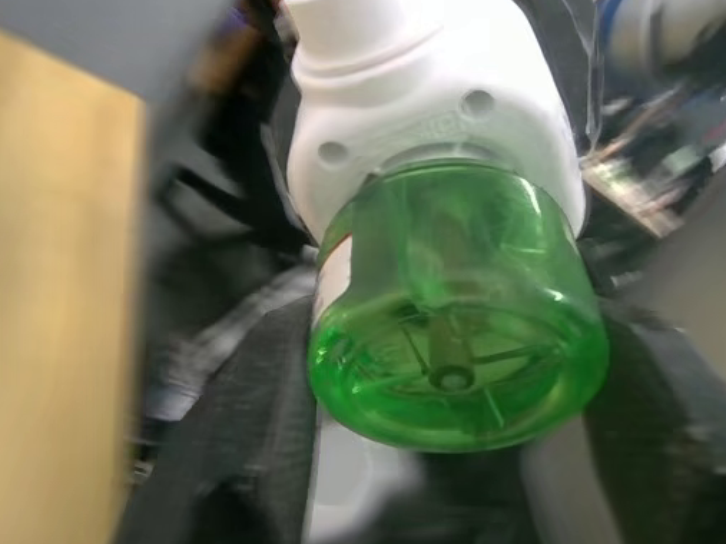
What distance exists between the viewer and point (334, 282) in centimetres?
7.7

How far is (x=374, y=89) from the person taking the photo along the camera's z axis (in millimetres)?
89

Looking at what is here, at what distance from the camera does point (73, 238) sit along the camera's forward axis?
0.334 m

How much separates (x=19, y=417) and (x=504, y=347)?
0.820ft

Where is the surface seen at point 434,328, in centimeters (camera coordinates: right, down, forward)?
(0.9, 0.7, 7.0)

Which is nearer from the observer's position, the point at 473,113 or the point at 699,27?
the point at 473,113

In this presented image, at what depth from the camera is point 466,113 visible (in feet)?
0.281

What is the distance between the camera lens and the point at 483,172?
84mm

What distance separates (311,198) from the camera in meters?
0.101

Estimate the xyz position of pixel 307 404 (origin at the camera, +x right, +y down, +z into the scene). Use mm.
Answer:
(-7, 17, 75)

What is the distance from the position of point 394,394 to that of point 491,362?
1.5 centimetres

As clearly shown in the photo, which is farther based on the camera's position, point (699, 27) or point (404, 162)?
point (699, 27)

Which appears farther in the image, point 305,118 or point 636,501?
point 305,118

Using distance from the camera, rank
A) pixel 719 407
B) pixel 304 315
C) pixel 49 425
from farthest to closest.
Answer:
pixel 49 425, pixel 304 315, pixel 719 407

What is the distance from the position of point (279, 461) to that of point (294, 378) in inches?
0.47

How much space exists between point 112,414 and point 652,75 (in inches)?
12.81

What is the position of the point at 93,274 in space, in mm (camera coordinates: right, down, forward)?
(-153, 1, 328)

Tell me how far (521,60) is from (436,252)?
0.038 meters

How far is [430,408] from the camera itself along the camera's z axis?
8.2 centimetres

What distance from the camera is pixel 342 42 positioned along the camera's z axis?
0.088 metres

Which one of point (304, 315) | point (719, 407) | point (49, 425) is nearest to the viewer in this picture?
point (719, 407)

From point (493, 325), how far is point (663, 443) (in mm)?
23

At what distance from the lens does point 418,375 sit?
0.077m
